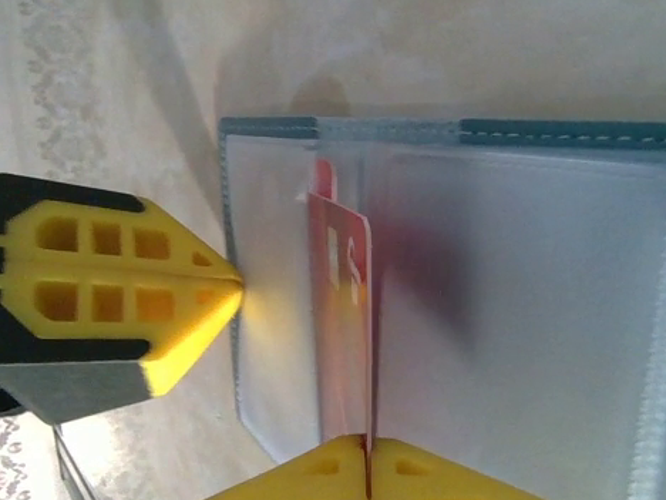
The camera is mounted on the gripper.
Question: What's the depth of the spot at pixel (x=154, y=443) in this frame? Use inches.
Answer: 12.2 in.

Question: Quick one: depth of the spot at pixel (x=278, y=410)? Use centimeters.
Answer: 17.2 cm.

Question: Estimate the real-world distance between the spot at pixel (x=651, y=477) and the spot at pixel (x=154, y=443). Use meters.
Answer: 0.284 m.

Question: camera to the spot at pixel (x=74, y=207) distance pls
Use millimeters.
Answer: 153 mm.

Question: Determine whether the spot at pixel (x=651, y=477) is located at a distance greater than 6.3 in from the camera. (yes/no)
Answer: No.

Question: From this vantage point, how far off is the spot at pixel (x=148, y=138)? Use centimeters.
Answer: 24.1 cm.

